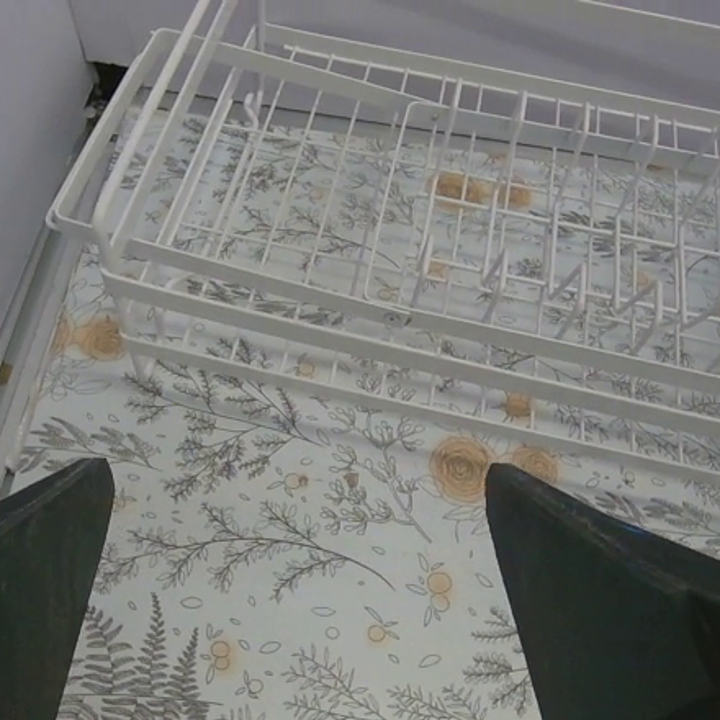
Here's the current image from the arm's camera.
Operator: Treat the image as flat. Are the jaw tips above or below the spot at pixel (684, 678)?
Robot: Above.
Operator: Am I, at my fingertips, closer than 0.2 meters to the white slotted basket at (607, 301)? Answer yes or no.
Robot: No.
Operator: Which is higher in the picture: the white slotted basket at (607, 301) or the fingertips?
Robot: The white slotted basket at (607, 301).
